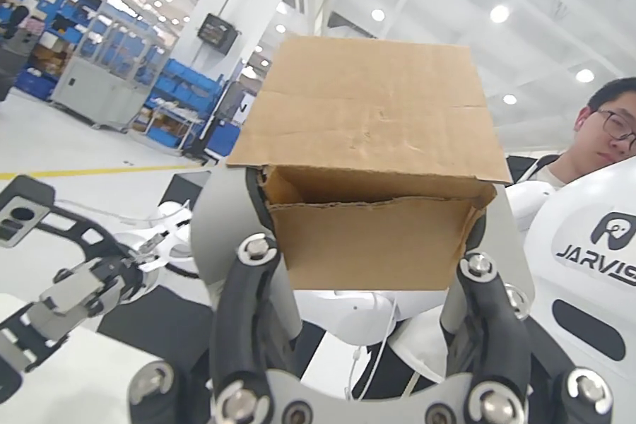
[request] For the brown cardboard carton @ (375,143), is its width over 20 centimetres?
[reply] No
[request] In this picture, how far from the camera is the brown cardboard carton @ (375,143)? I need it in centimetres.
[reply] Around 10.5 centimetres.
